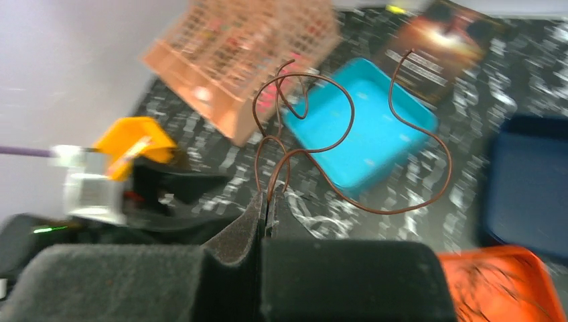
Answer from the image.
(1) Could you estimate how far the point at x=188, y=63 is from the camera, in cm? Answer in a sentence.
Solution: In camera coordinates, the point at x=188, y=63 has a depth of 61.7 cm.
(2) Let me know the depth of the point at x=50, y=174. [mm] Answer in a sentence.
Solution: Seen from the camera, the point at x=50, y=174 lies at a depth of 665 mm.
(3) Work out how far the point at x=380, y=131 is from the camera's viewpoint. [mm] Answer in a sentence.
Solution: The point at x=380, y=131 has a depth from the camera of 513 mm.
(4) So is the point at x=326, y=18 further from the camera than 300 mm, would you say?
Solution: yes
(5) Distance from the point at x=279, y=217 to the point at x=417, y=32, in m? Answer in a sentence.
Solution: The 3D distance between the point at x=417, y=32 and the point at x=279, y=217 comes to 0.585 m.
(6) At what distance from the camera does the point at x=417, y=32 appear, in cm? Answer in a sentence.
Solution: From the viewpoint of this photo, the point at x=417, y=32 is 55.4 cm away.
